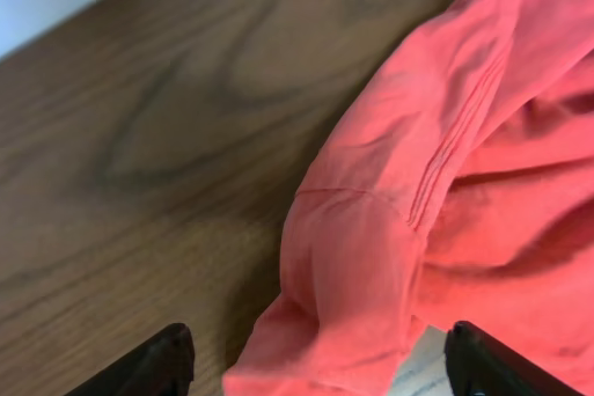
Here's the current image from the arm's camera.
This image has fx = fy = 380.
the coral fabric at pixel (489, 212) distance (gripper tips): 17 centimeters
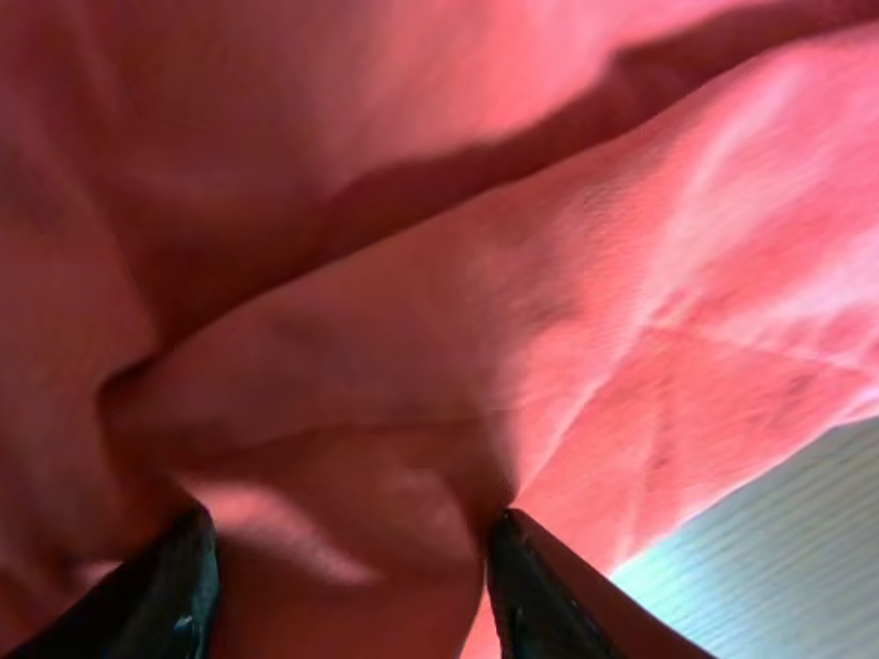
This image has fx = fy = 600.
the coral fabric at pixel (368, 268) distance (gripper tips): 4 centimeters
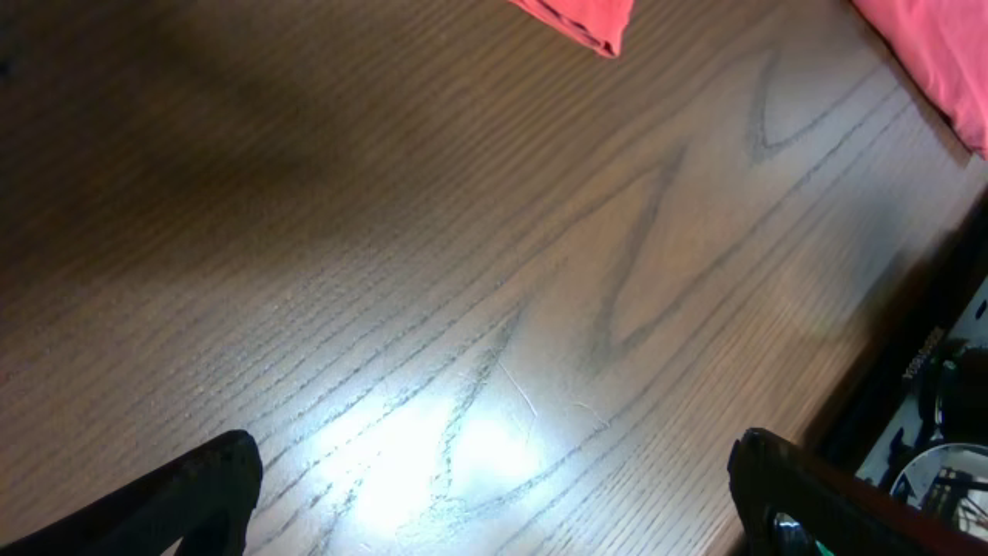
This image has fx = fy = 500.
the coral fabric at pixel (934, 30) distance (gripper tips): 38 centimeters
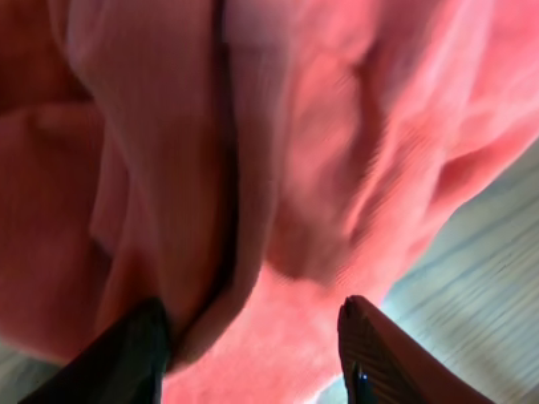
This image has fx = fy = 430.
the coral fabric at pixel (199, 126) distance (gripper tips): 4 centimeters
